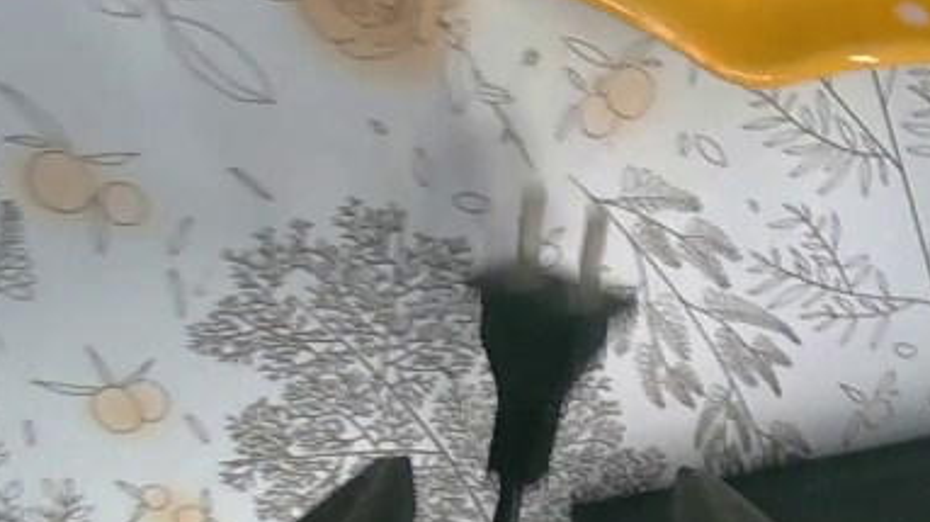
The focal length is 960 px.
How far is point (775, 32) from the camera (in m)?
0.165
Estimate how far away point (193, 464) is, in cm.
20.3
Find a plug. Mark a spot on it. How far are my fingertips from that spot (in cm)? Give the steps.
Where the fingertips would meet: pixel (540, 486), depth ≈ 14.9 cm
Plug: pixel (545, 319), depth ≈ 19.4 cm
Forward = object depth - fingertip depth = 19.4 - 14.9 = 4.5 cm
Right of the fingertips ≈ 0.1 cm
Down from the fingertips ≈ -2.8 cm
Distance = √(forward² + right² + down²) = √(4.5² + 0.1² + (-2.8)²) = 5.3 cm
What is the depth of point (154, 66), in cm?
16.5
